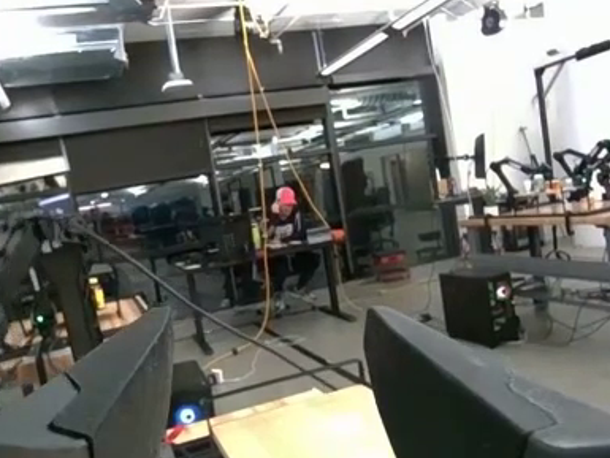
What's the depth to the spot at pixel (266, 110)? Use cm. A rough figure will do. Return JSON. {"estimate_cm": 487}
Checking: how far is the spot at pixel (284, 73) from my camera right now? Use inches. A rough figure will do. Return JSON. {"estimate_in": 195}
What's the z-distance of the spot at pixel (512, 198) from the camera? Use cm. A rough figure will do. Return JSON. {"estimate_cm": 378}
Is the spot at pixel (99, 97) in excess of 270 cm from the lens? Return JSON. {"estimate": true}
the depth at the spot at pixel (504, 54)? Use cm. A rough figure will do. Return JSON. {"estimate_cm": 498}
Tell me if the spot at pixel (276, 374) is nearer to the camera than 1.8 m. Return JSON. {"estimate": false}
